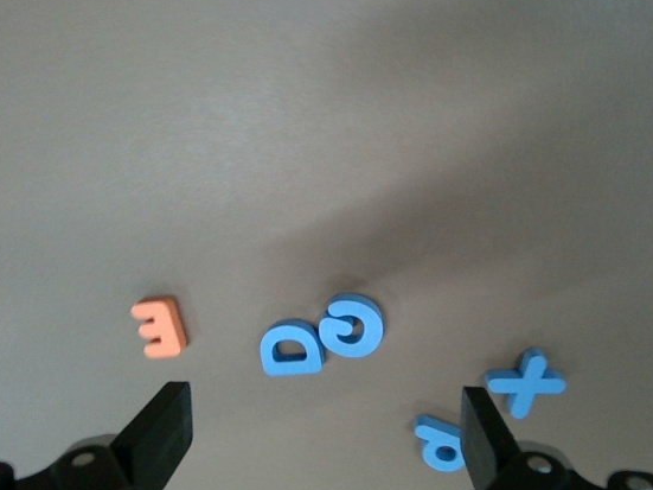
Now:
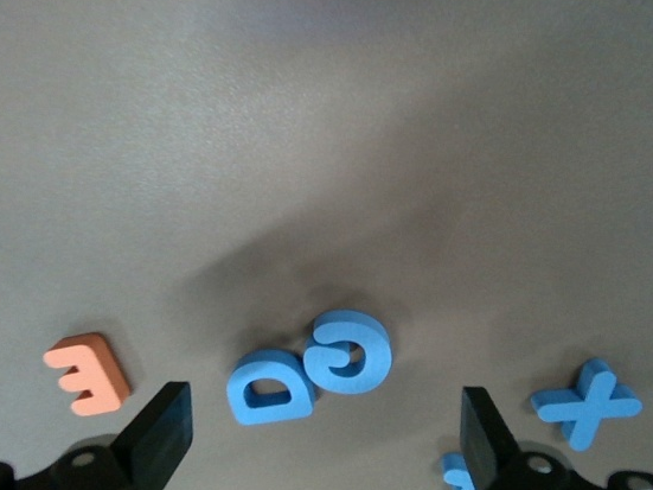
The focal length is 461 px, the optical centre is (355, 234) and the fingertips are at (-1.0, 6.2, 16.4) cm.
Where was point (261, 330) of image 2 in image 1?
[290, 302]
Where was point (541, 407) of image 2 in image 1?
[490, 380]
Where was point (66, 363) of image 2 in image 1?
[146, 315]
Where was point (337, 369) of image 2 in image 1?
[342, 336]
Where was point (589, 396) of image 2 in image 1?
[526, 375]
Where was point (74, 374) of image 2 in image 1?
[150, 324]
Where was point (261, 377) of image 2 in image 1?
[286, 338]
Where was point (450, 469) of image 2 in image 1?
[421, 425]
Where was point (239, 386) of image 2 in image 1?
[269, 344]
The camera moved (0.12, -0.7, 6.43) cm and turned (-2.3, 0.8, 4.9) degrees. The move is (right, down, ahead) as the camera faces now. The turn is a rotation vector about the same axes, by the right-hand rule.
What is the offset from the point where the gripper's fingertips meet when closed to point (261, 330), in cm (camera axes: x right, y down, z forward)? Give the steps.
Same point in image 1: (290, 302)
Lens distortion: small
Without the rotation = (290, 302) rotated by (2.3, -0.8, -4.9) degrees = (289, 289)
Parallax in y = 289 - 330 = -41 px
Pixels from centre = 289 - 234 = 55 px
Depth = (focal length · move down - pixels from centre · move ahead) / parallax = (461 · (-0.7) - 55 · 6.43) / (-41) = (-322.7 - 353.65) / (-41) = -676.35 / (-41) = 16.5 cm
Right of the camera = (x - centre x) · depth / focal length = (261 - 355) · 16.5 / 461 = -3.4 cm
Down from the camera = (y - centre y) · depth / focal length = (330 - 234) · 16.5 / 461 = 3.4 cm
From the fingertips = (right, down, depth) - fingertips = (-3.4, 3.4, 16.5) - (-1.0, 6.2, 16.4) = (-2.4, -2.8, 0.1) cm
If I closed now, would that point be between the fingertips? no
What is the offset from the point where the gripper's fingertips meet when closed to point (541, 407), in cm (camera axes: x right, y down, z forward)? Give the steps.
Same point in image 1: (490, 380)
Lens distortion: small
Without the rotation = (490, 380) rotated by (2.3, -0.8, -4.9) degrees = (493, 348)
Parallax in y = 348 - 407 = -59 px
Pixels from centre = 348 - 234 = 114 px
Depth = (focal length · move down - pixels from centre · move ahead) / parallax = (461 · (-0.7) - 114 · 6.43) / (-59) = (-322.7 - 733.02) / (-59) = -1055.72 / (-59) = 17.9 cm
Right of the camera = (x - centre x) · depth / focal length = (541 - 355) · 17.9 / 461 = 7.2 cm
Down from the camera = (y - centre y) · depth / focal length = (407 - 234) · 17.9 / 461 = 6.7 cm
From the fingertips = (right, down, depth) - fingertips = (7.2, 6.7, 17.9) - (-1.0, 6.2, 16.4) = (8.2, 0.5, 1.5) cm
If I closed now, would that point be between the fingertips? no
